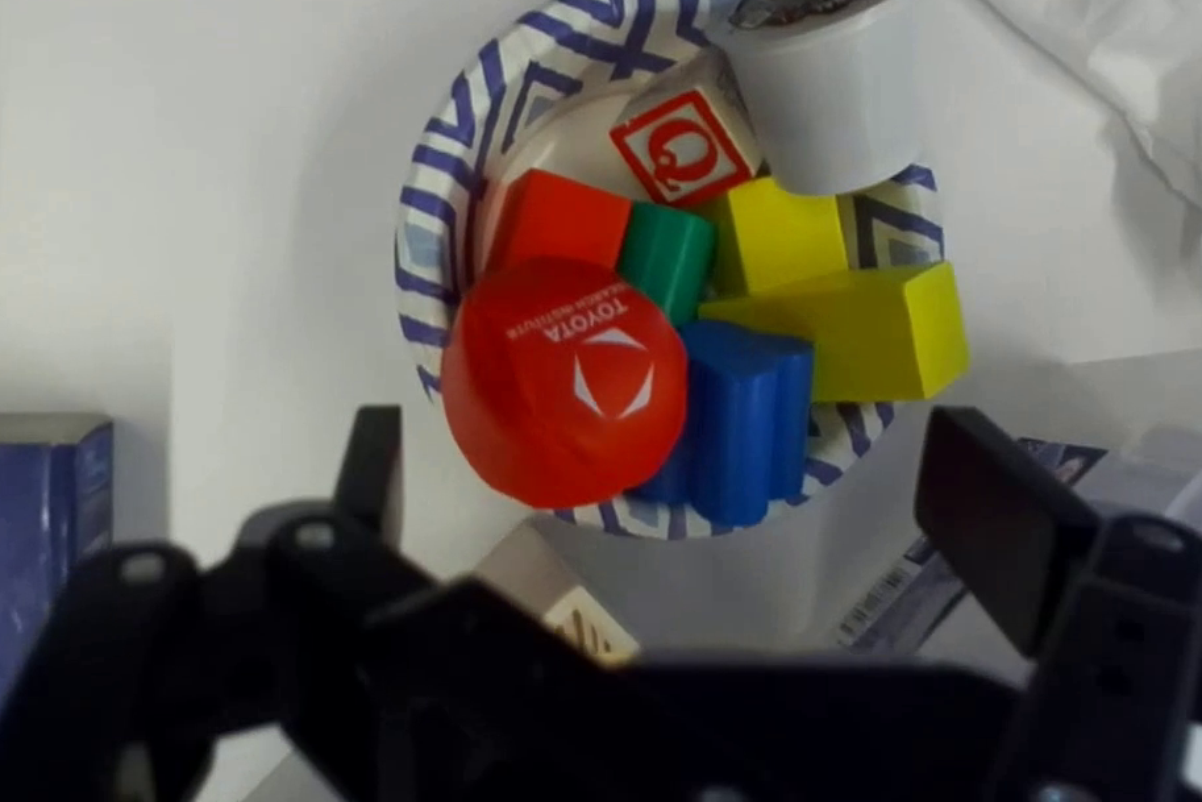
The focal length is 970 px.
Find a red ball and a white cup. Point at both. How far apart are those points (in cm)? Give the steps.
Red ball: at (566, 352), depth: about 21.3 cm
White cup: at (818, 33), depth: about 21.7 cm
Difference in the image plane: about 9.1 cm
Depth difference = 21.7 - 21.3 = 0.4 cm
Total distance = sqrt(difference in the image plane^2 + depth difference^2) = sqrt(9.1^2 + 0.4^2) = 9.1 cm
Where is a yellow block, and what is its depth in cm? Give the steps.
Location: (777, 227)
Opposite edges: (718, 242), (840, 222)
Size in the image = sqrt((840 - 718)^2 + (242 - 222)^2) = 124 px
Real size: about 3.3 cm
Distance from the camera = focal length * real size / size in the image = 970 * 3.3 / 124 = 25.8 cm
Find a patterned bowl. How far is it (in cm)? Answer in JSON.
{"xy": [549, 82], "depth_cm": 26.1}
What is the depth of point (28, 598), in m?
0.226
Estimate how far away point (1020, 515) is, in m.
0.130
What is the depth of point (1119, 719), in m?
0.079
